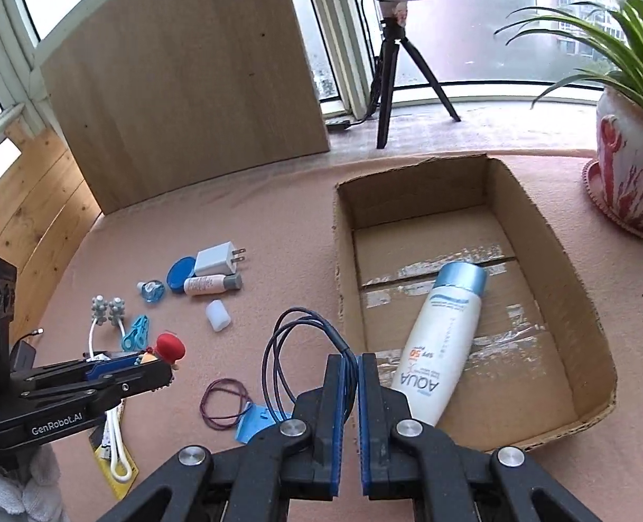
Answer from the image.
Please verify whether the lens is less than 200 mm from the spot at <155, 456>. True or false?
false
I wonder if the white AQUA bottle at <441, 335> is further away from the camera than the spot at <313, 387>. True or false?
false
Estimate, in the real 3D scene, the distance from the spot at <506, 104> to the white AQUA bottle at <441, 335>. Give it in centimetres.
48 cm
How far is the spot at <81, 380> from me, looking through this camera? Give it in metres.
0.18 m
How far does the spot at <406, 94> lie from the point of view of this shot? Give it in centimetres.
53 cm
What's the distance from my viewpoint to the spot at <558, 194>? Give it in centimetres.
30 cm
